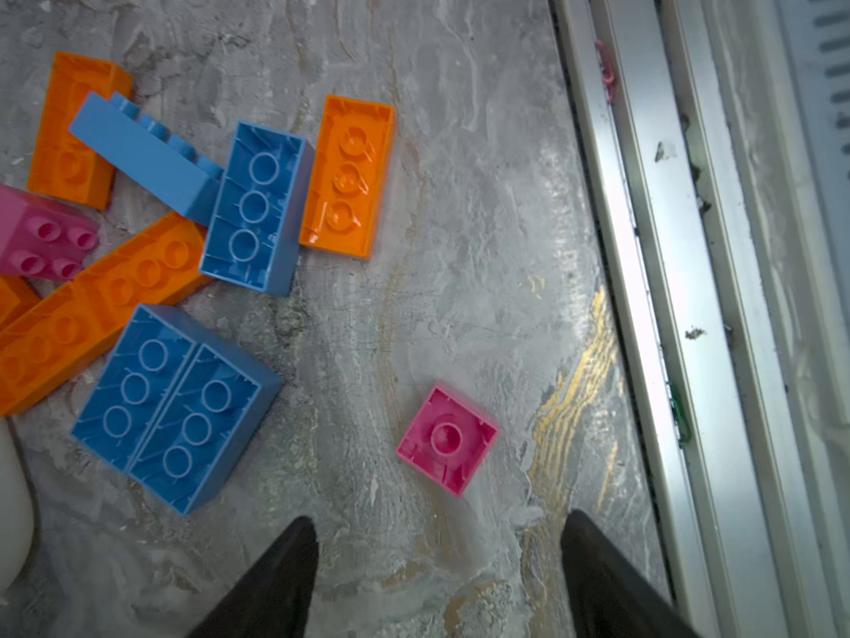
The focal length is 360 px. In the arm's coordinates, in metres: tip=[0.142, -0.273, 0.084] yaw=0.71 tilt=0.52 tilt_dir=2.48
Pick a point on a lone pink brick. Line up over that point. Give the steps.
Lone pink brick: pixel (447, 439)
Where the gripper would land: (448, 466)
Gap right in the picture: about 0.000 m
Gap up in the picture: about 0.011 m
Picture right, in the arm's axes = (cos(yaw), sin(yaw)) = (cos(0.71), sin(0.71)) = (0.758, 0.652)
Picture up, in the arm's axes = (-sin(yaw), cos(yaw)) = (-0.652, 0.758)
Move = gap right * picture right + gap up * picture up = 0.000 * (0.758, 0.652) + 0.011 * (-0.652, 0.758) = (-0.007, 0.008) m
Target = tip + move = (0.142, -0.273) + (-0.007, 0.008) = (0.135, -0.265) m
Length of the move = sqrt((-0.007)^2 + 0.008^2) = 0.011 m
Lined up before moving (within 0.02 m)? 0.011 < 0.02, so yes
